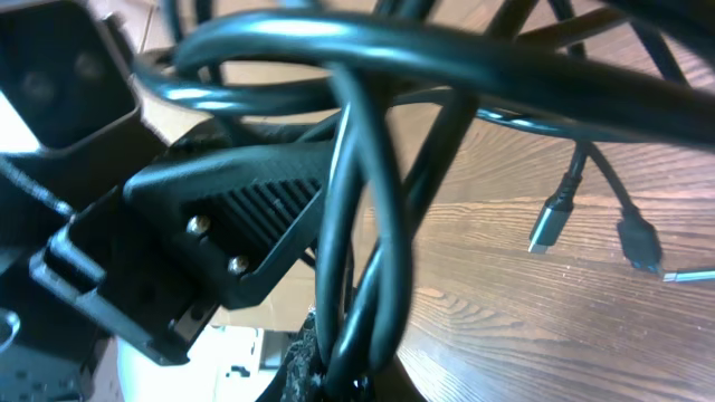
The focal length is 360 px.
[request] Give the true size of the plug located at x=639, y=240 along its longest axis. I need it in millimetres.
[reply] 62mm
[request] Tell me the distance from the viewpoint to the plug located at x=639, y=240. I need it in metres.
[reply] 0.349m
